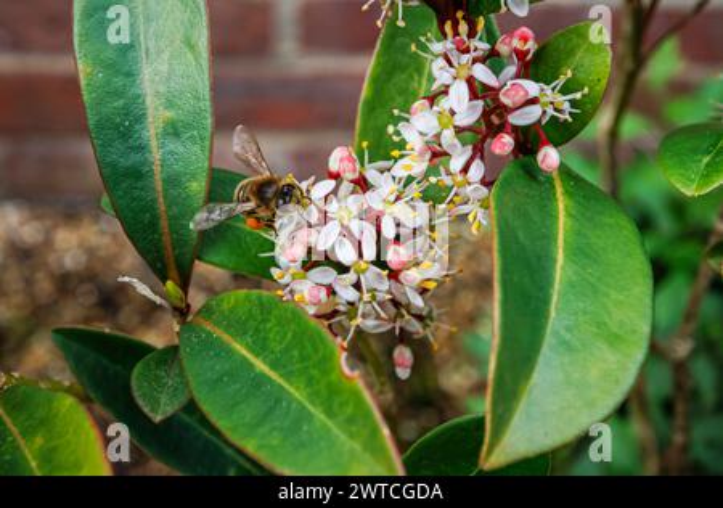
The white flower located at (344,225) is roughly 11 mm across.
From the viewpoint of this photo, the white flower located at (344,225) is 249 mm away.
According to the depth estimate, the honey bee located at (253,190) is 252 mm from the camera.
